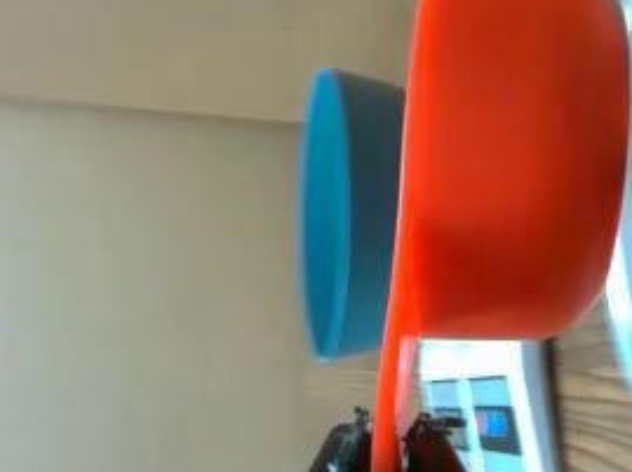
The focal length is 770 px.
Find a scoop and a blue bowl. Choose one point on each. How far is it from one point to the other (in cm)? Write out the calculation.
Scoop: pixel (515, 111), depth ≈ 9.3 cm
Blue bowl: pixel (353, 123), depth ≈ 37.1 cm
Offset across the image ≈ 4.5 cm
Depth offset = 37.1 - 9.3 = 27.8 cm
Total distance = sqrt(offset across the image^2 + depth offset^2) = sqrt(4.5^2 + 27.8^2) = 28.2 cm
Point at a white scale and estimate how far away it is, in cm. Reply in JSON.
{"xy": [485, 379], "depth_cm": 40.5}
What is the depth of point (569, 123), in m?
0.093
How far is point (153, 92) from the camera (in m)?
1.088
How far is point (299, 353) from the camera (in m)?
1.210
